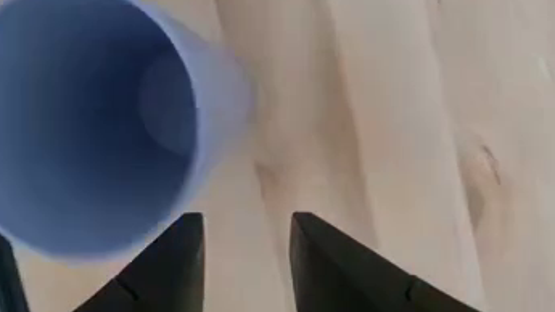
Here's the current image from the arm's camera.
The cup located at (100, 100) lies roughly 126 millimetres from the fingertips.
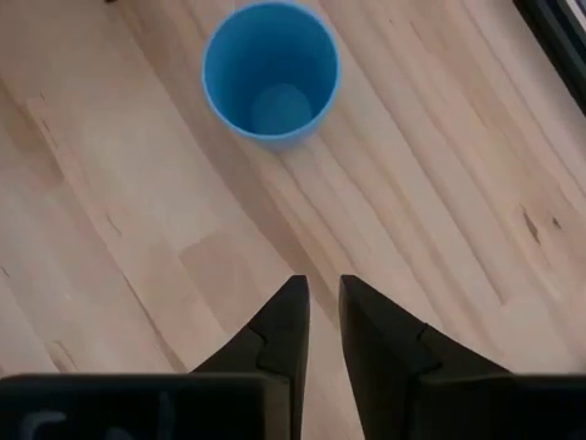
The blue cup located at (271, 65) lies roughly 228 millimetres from the fingertips.
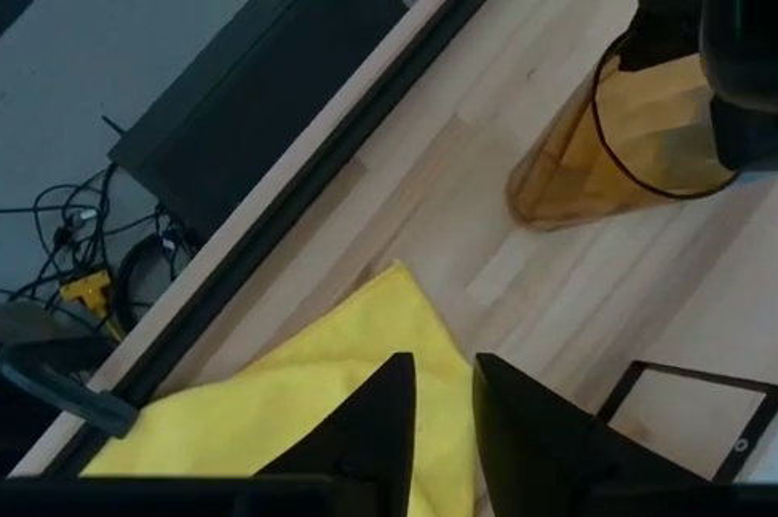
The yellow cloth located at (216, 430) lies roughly 293 millimetres from the fingertips.
